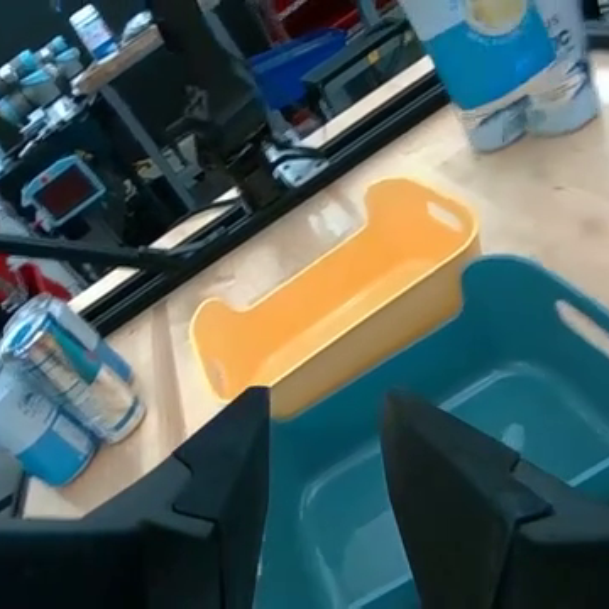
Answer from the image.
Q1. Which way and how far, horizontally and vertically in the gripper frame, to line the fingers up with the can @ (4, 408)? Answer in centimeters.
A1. 23.4 cm left; 17.9 cm down

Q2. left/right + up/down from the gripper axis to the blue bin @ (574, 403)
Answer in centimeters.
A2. 15.3 cm right; 9.7 cm down

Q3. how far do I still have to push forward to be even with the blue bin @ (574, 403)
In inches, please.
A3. 6.5 in

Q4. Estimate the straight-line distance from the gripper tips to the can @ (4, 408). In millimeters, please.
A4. 417 mm

